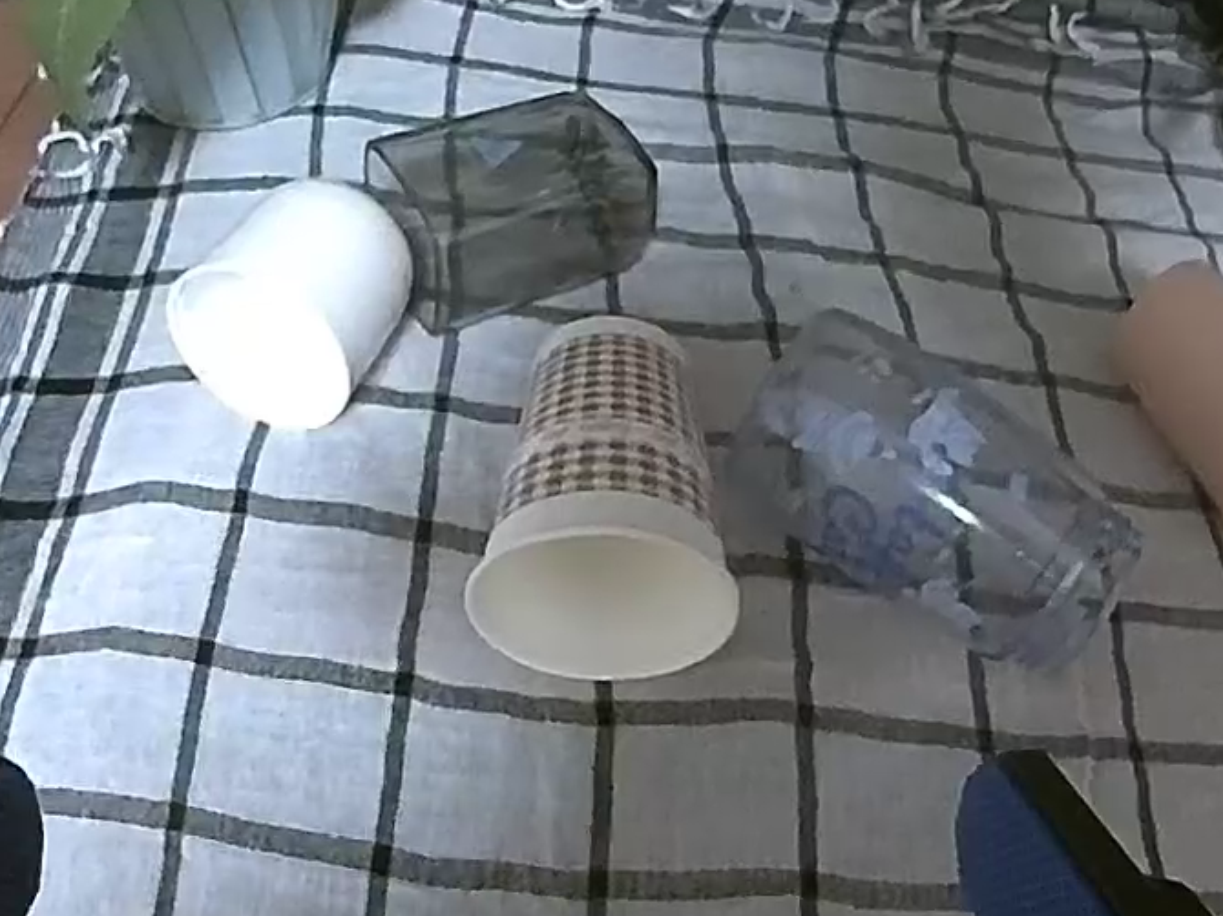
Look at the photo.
Q: Does nudging the white cup at (294, 327) toward the right edge of the picture mean closing in on the checked paper cup at (605, 510) sideways?
A. yes
B. no
A: A
Q: Measuring x from the photo's centre, increasing to the right, is the sunflower pot at (221, 8)'s horizontal error positive or negative?
A. positive
B. negative
A: B
Q: If a person has spotted the white cup at (294, 327), is looking leftward in the picture the right advice for finding the checked paper cup at (605, 510)?
A. no
B. yes
A: A
